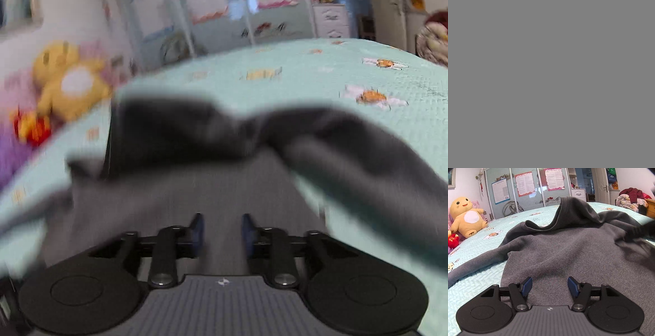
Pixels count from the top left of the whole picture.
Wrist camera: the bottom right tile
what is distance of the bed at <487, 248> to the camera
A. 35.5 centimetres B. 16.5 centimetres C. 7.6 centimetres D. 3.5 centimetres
A.
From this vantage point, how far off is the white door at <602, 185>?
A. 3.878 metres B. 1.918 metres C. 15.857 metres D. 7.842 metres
B.
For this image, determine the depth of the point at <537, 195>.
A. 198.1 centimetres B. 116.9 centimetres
A.
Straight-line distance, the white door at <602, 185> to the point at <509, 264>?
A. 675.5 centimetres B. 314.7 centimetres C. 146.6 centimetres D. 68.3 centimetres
B.
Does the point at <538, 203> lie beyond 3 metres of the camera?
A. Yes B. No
B.
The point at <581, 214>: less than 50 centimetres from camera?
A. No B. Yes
B.
